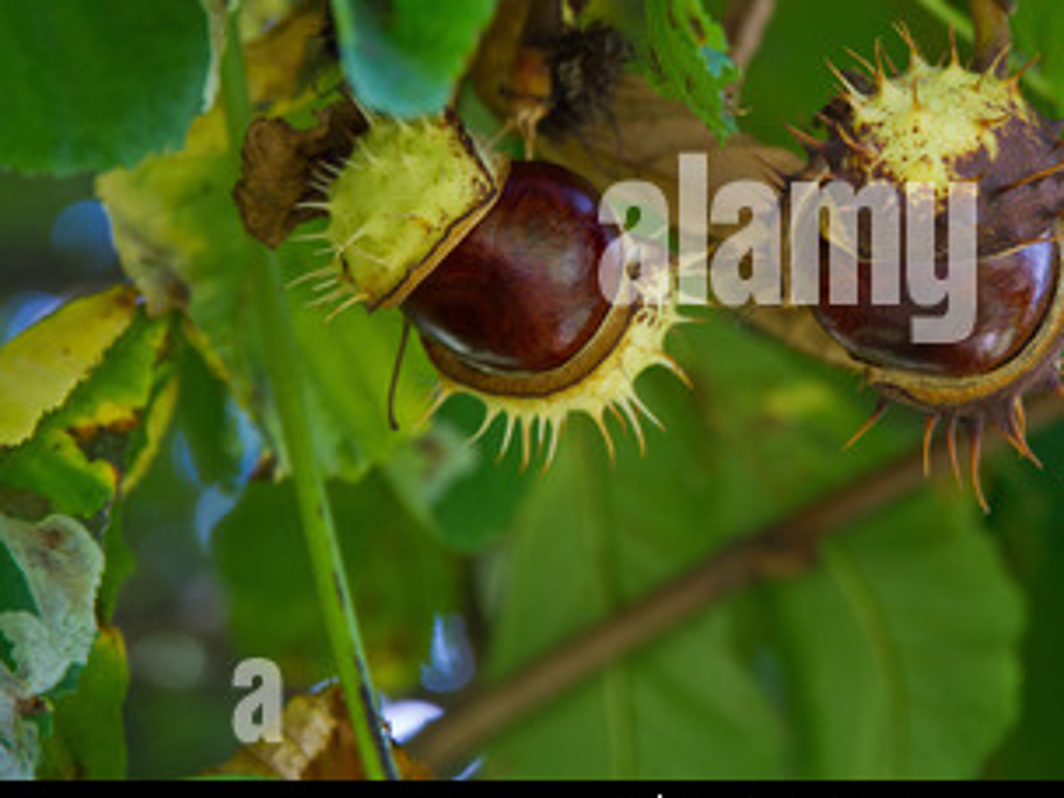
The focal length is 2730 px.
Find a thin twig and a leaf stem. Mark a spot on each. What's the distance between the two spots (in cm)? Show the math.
Thin twig: pixel (803, 537), depth ≈ 51.9 cm
Leaf stem: pixel (306, 463), depth ≈ 35.4 cm
Offset in the image plane ≈ 7.0 cm
Depth offset = 51.9 - 35.4 = 16.5 cm
Straight-line distance = √(offset in the image plane² + depth offset²) = √(7.0² + 16.5²) = 17.9 cm
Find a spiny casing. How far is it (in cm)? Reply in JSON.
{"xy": [1006, 239], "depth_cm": 32.7}
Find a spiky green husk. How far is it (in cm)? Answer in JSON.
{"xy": [404, 204], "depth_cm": 32.2}
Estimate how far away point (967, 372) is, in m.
0.333
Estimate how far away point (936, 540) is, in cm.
51.9
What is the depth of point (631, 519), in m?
0.527
